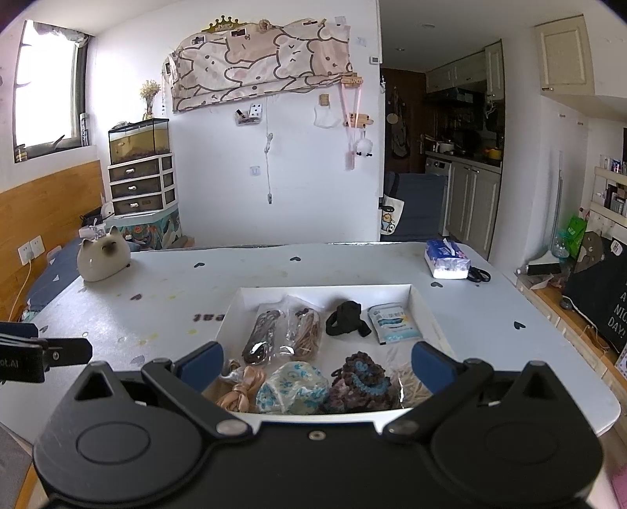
[INFO] the spot at (409, 36) depth from viewpoint: 1.8 m
[INFO] nearer of the spot at (184, 97) and the spot at (406, 95): the spot at (184, 97)
[INFO] camera range to the spot at (478, 64): 1.8 m
[INFO] the spot at (350, 314) camera distance: 0.5 m
[INFO] the spot at (371, 395) depth (from camera): 0.3 m
[INFO] viewer distance to the spot at (280, 183): 1.5 m
[INFO] Euclidean the spot at (371, 395)–the spot at (350, 314): 0.2 m
